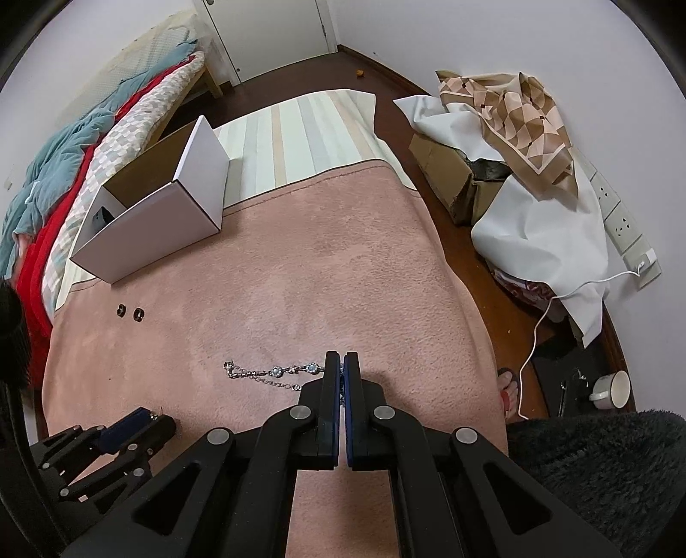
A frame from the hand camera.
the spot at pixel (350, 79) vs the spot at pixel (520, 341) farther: the spot at pixel (350, 79)
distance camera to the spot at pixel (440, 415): 0.134 m
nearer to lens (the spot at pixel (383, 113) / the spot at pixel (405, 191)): the spot at pixel (405, 191)
